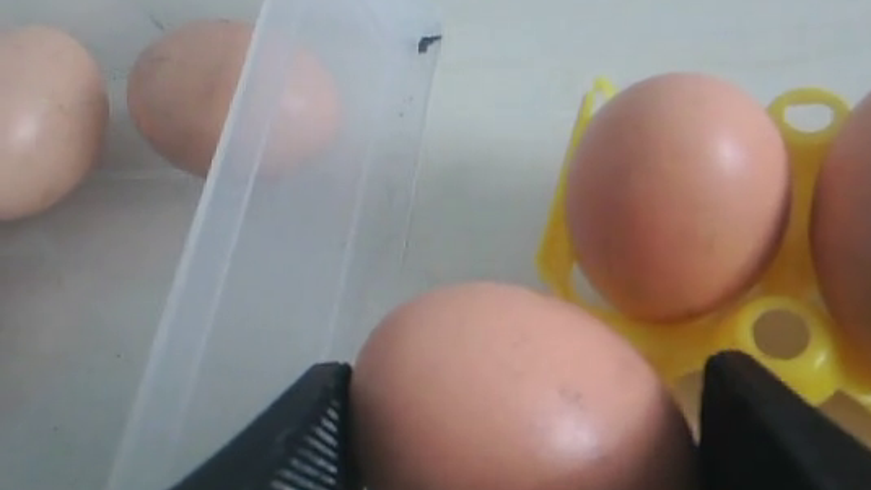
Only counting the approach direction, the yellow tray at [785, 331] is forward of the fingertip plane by 0.021 meters.
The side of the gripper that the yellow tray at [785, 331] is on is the right.
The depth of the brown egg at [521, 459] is 0.096 meters.
